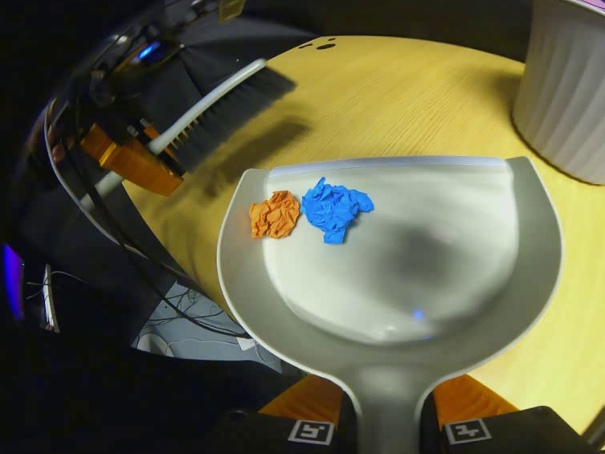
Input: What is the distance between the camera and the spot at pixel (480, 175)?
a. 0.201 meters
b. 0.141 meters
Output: b
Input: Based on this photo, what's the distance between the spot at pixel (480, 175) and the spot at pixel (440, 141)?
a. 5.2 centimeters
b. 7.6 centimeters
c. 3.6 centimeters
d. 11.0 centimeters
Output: b
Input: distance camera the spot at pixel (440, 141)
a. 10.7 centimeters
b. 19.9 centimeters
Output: b
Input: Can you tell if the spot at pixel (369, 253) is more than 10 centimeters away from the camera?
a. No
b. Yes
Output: b
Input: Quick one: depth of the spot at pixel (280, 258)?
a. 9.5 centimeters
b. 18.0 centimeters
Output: b
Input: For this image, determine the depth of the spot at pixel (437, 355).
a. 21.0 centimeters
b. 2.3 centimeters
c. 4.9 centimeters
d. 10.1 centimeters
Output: d
